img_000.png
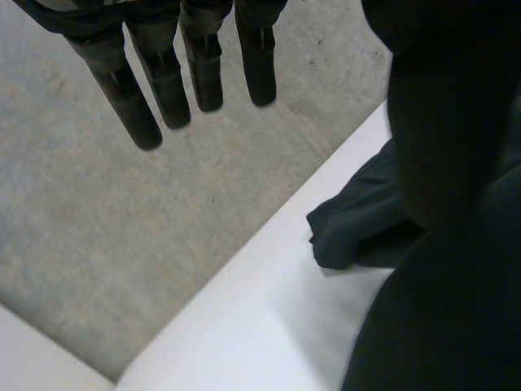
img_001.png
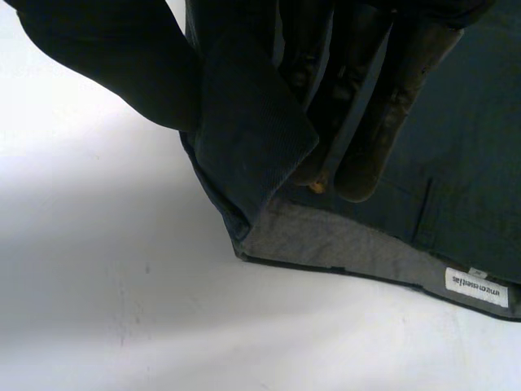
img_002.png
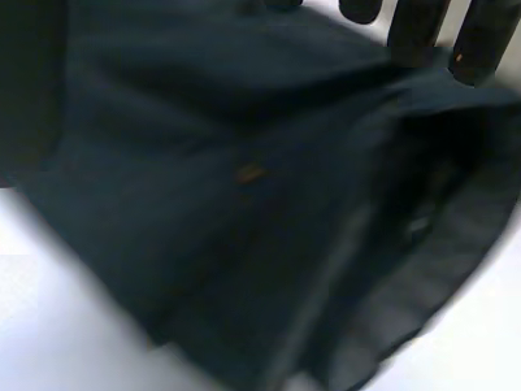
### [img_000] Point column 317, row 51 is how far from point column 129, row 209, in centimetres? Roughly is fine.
44

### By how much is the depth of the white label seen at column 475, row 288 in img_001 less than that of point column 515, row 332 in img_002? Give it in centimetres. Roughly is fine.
20

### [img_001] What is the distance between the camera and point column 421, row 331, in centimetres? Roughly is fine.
24

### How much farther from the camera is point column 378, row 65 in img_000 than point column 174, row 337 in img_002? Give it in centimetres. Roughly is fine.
33

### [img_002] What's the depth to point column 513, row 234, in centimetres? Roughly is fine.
58

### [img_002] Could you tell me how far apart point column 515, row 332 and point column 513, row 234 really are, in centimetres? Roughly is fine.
16

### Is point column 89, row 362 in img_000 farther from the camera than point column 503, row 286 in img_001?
yep

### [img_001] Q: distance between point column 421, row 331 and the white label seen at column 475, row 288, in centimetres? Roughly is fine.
6

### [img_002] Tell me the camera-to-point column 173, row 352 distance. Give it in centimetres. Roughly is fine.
28

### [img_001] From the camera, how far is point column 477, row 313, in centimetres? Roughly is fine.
26

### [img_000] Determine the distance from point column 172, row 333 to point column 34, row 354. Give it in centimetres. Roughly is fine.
21

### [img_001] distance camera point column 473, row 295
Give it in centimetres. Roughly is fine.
26

